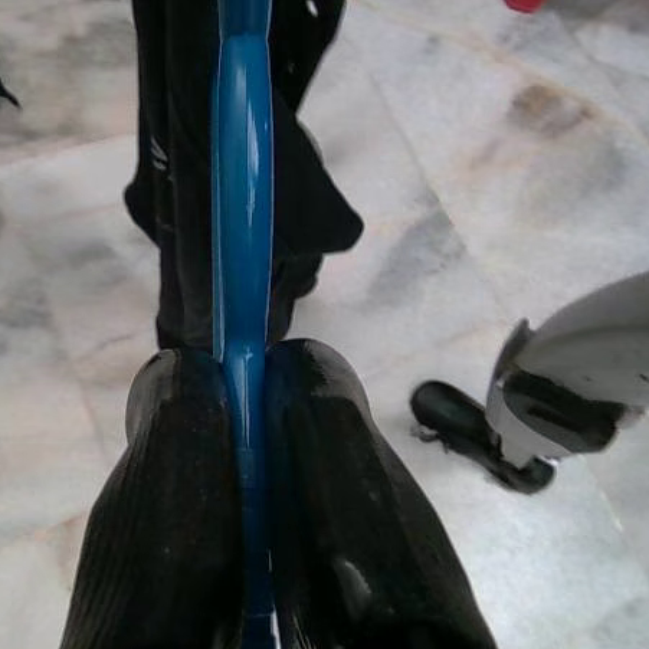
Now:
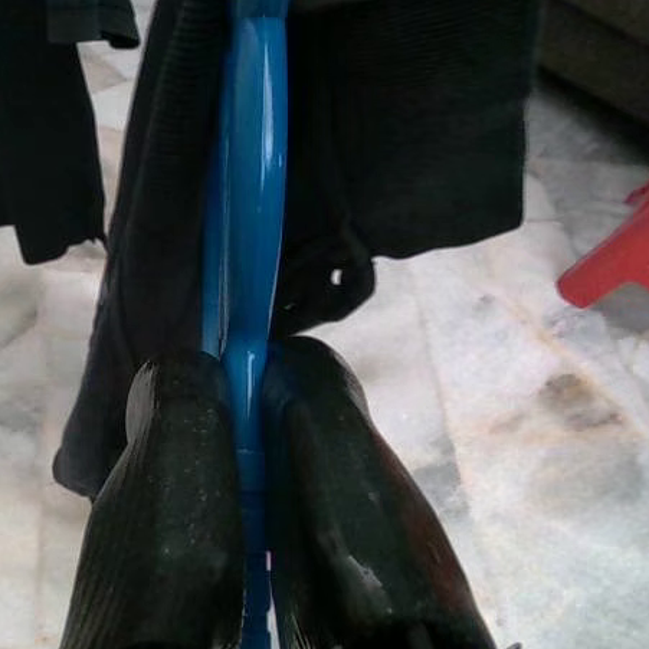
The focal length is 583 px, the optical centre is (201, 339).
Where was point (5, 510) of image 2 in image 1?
[48, 397]
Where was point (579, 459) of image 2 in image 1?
[559, 165]
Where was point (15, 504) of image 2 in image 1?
[54, 389]
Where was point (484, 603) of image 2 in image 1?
[500, 324]
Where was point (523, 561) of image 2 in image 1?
[527, 276]
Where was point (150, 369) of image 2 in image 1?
on the gripper
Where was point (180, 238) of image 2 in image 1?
moved
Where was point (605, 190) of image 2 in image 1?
out of view
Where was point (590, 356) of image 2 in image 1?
[551, 59]
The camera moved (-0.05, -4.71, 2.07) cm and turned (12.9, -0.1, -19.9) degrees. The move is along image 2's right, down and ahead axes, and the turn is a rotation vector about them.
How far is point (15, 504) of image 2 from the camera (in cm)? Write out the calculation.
In image 1: (54, 389)
Lens distortion: small
Without the rotation = (54, 389) rotated by (-12.9, 0.1, 19.9) degrees = (18, 467)
Parallax in y = 467 − 504 = -37 px
Pixels from centre = 467 − 339 = 128 px
Depth = (focal length × move down − pixels from centre × move ahead) / parallax = (583 × (-4.71) − 128 × 2.07) / (-37) = (-2745.93 − 264.96) / (-37) = -3010.89 / (-37) = 81.4 cm
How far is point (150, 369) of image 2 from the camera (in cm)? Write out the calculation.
In image 1: it moves with the camera, so can't triangulate
Depth ≈ 8.6 cm
